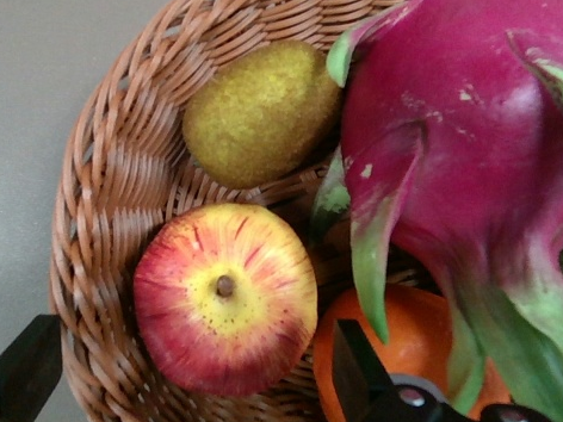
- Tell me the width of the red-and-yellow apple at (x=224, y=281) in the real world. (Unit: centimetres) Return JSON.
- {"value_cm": 6.4}
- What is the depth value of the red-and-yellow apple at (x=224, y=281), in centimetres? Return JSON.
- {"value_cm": 15.9}
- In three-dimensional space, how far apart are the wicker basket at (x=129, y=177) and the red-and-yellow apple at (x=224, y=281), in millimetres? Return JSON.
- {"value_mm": 58}
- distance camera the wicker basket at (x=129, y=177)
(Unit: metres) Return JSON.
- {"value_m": 0.184}
